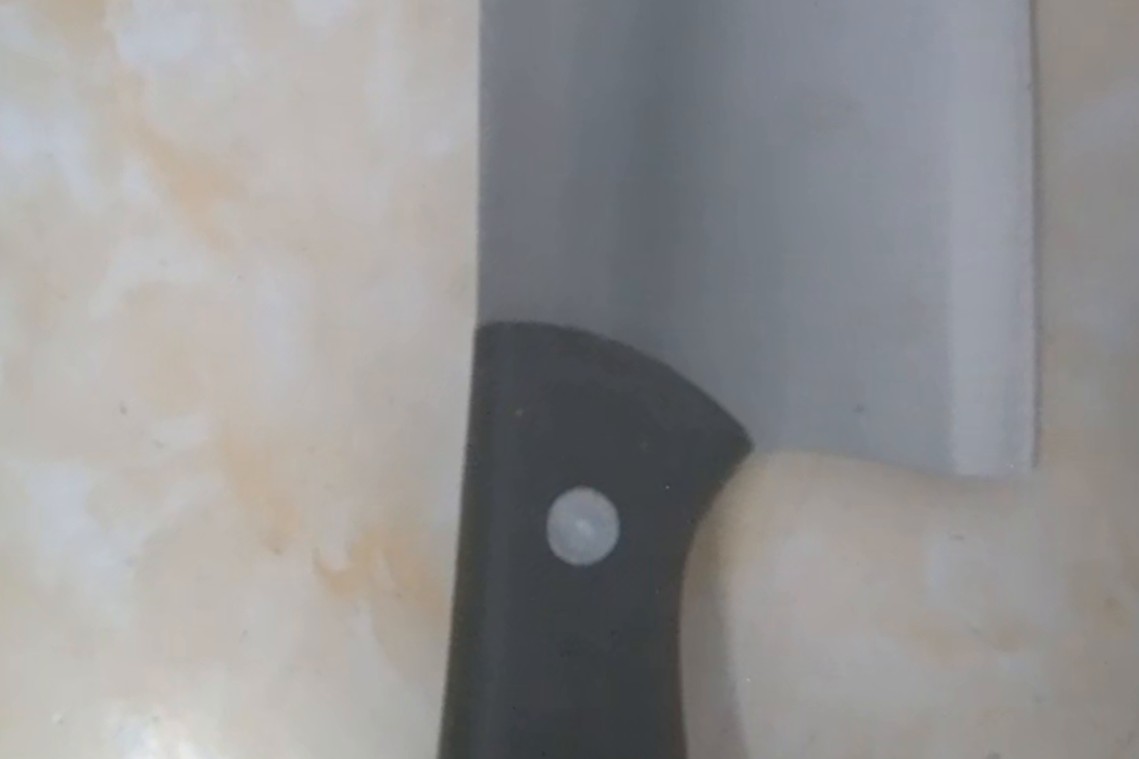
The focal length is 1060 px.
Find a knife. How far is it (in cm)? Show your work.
Pixel: (760, 99)
Endpoints: (474, 380), (1032, 408)
Apparent size = √((1032 - 474)² + (408 - 380)²) = 559 px
Actual size ≈ 6.5 cm
Distance from the camera = focal length · actual size / apparent size = 1060 · 6.5 / 559 = 12.3 cm
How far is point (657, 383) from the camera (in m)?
0.121
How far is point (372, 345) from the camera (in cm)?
13.0
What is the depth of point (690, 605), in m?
0.124
